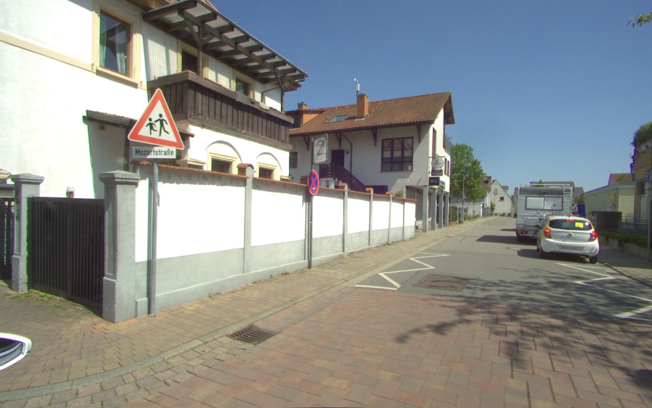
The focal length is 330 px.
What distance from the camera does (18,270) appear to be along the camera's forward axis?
18.3 feet

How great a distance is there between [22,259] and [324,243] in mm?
6292

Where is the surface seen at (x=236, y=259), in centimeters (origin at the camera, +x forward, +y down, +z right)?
(620, 88, -168)

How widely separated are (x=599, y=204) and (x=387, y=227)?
46106 millimetres

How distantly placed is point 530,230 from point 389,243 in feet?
24.3

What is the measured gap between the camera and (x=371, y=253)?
11.7m

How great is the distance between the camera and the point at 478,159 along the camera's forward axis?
164ft

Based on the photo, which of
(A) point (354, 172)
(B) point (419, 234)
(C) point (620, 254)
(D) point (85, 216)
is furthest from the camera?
(A) point (354, 172)

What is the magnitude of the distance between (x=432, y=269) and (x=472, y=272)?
1011 millimetres

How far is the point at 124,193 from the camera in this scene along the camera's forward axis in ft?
14.1

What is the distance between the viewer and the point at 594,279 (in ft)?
27.0

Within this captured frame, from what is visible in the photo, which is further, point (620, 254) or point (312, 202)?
point (620, 254)

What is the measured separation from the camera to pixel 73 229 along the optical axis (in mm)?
5061

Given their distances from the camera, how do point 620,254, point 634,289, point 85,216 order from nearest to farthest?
point 85,216, point 634,289, point 620,254

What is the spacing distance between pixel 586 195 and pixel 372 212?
57551mm

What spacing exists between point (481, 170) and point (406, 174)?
108 feet

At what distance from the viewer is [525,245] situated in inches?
647

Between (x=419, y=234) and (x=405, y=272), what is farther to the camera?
(x=419, y=234)

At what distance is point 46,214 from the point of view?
5.43 m

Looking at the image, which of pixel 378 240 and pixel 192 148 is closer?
pixel 192 148

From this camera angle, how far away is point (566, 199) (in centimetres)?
1545

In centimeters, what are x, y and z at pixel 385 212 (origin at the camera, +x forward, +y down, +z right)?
(1399, 9, 247)

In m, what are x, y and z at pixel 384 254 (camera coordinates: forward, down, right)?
(11.68, 1.49, 2.02)
